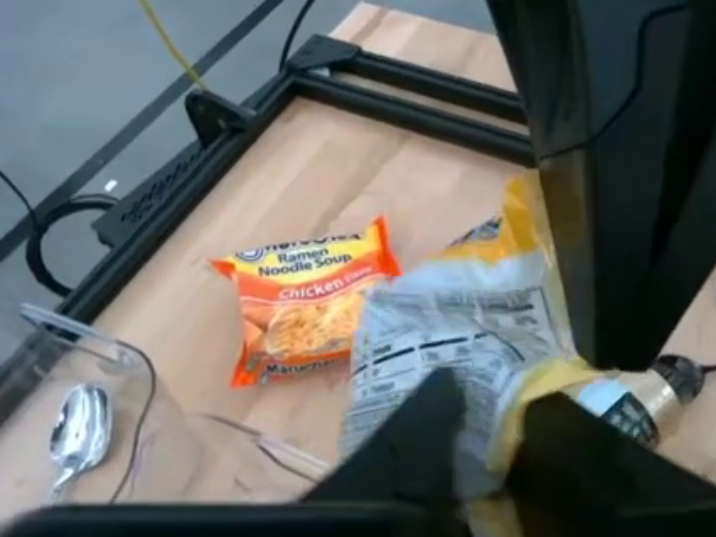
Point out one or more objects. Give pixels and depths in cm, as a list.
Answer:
- orange ramen packet (300, 300): 39.3 cm

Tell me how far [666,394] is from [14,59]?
256.3 cm

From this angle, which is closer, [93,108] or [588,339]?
[588,339]

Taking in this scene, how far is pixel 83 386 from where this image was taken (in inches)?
15.69

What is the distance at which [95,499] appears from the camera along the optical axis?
14.86 inches

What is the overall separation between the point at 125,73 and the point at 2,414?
1968 millimetres

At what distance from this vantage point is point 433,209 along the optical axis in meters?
0.486

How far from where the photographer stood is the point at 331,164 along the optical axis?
0.532 m

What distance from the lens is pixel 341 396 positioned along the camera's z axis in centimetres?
39.7

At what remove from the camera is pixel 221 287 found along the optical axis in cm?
46.5

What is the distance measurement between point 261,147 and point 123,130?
156.9 cm

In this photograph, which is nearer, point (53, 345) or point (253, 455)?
point (253, 455)

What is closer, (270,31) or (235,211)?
(235,211)

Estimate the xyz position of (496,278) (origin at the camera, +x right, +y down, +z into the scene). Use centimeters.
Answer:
(2.9, 0.2, 11.1)

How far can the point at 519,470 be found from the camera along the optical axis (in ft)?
0.282

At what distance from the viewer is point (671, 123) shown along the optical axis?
0.073 meters

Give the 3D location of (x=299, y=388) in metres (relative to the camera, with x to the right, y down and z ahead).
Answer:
(-0.042, 0.088, 0.405)
